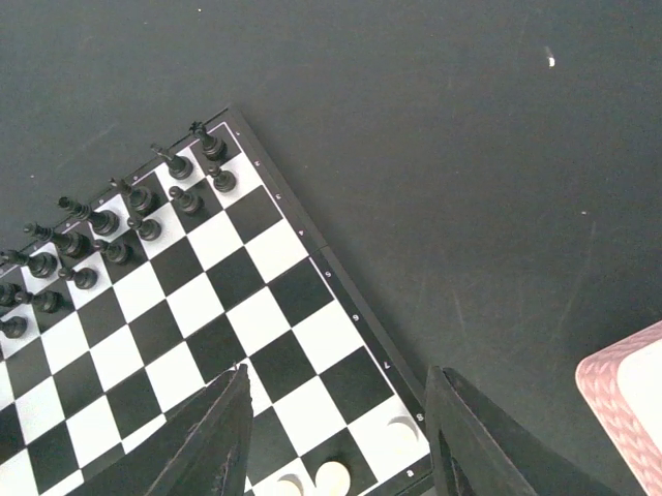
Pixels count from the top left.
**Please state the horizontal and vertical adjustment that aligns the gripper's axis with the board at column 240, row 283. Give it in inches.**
It's 2.4 in left and 2.4 in down.

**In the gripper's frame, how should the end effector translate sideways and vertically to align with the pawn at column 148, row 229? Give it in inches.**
The gripper should go 5.1 in left and 1.5 in down.

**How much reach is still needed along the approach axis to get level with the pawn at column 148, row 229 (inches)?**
It's 7.1 in.

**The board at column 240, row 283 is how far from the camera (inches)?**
10.2 in or so.

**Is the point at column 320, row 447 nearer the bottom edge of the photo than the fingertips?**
Yes.

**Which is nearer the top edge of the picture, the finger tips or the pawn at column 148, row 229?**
The pawn at column 148, row 229 is nearer the top of the picture than the finger tips.

